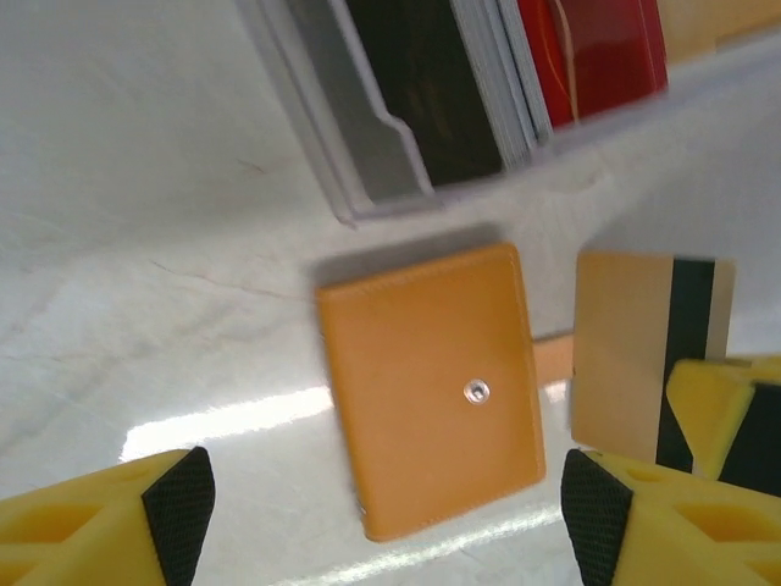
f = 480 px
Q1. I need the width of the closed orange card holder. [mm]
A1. 79

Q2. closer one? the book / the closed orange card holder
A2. book

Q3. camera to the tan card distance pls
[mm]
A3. 184

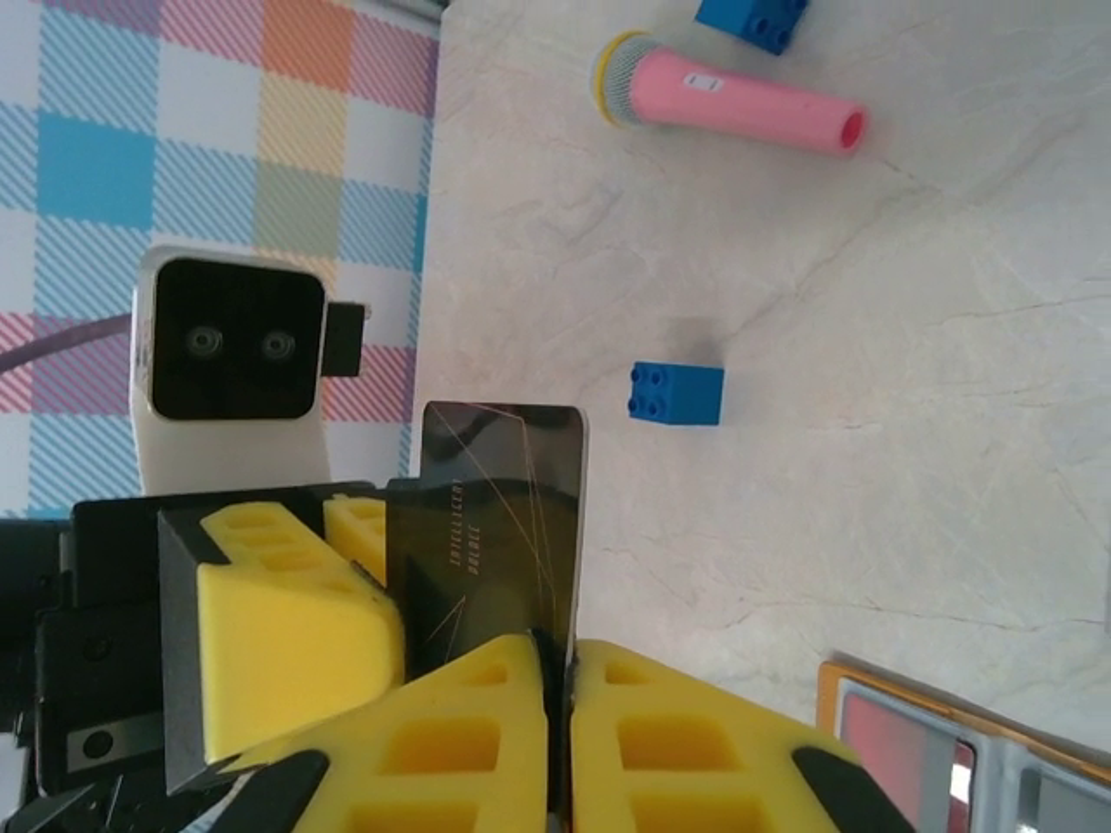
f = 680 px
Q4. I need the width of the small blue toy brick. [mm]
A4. 31

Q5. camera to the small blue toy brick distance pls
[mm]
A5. 354

